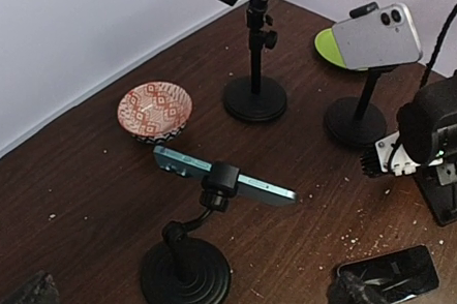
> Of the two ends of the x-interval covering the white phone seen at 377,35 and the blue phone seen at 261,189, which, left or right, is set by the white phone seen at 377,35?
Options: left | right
right
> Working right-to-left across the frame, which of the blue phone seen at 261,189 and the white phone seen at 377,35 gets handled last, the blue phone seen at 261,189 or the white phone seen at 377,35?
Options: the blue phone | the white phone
the blue phone
